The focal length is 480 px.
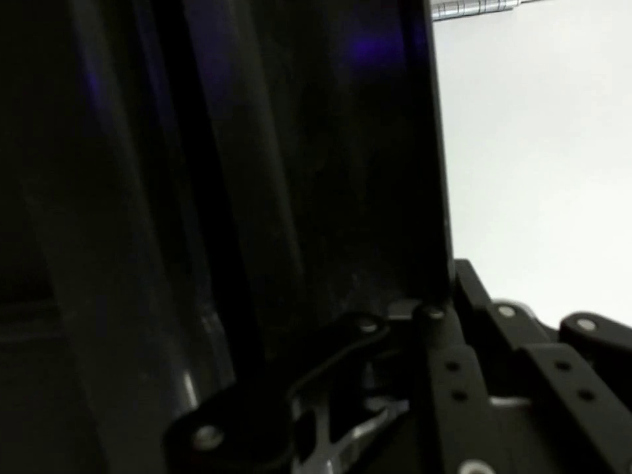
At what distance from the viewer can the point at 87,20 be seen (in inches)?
4.46

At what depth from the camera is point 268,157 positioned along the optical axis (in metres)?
0.136

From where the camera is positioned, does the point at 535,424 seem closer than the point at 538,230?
Yes

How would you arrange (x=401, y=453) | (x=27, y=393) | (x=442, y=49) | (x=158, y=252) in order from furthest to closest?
(x=442, y=49) > (x=27, y=393) > (x=158, y=252) > (x=401, y=453)

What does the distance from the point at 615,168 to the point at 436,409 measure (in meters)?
0.683

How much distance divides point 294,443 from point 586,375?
58 mm

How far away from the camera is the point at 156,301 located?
0.422 feet

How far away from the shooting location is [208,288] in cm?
13.9

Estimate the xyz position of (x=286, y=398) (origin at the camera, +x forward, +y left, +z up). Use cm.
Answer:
(9.5, 0.6, -3.1)

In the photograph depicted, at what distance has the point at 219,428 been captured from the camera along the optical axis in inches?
3.45

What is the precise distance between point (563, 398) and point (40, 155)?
0.421 feet

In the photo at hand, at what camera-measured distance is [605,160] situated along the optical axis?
630 mm

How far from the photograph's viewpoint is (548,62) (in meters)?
0.608

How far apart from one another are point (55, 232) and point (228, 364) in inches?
2.30

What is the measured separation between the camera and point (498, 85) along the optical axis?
2.045 feet

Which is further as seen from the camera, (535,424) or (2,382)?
(2,382)

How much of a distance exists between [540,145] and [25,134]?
644 millimetres

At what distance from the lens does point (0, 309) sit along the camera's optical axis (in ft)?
0.498

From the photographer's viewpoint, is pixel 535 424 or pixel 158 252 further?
pixel 158 252

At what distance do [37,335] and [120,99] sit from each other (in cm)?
7.6

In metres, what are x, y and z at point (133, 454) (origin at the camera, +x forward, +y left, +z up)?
(0.143, 0.052, -0.062)

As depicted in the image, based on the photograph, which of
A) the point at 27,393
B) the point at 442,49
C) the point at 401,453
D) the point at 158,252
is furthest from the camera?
the point at 442,49

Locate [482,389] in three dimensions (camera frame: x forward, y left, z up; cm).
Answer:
(8.9, -3.1, -2.9)
